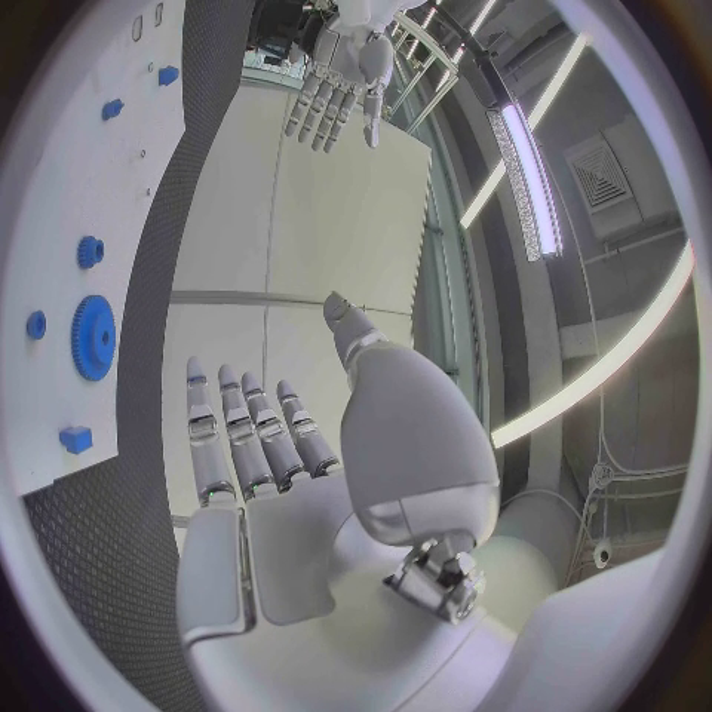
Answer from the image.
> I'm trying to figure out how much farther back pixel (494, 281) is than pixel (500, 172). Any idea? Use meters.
0.89 m
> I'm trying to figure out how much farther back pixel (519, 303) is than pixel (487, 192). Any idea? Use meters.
0.56 m
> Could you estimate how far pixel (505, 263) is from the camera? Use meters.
1.79 m
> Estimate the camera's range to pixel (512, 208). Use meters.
1.57 m
